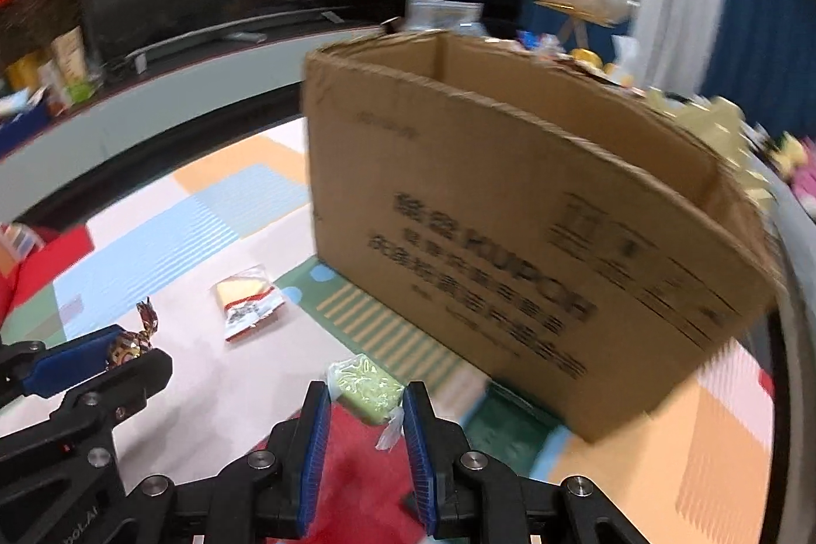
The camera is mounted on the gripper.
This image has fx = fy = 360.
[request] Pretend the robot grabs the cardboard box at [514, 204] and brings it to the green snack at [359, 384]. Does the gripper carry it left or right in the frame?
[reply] left
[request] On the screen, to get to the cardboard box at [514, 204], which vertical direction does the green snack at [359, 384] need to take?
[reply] up
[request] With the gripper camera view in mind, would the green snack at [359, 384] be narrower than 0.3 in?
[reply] nope
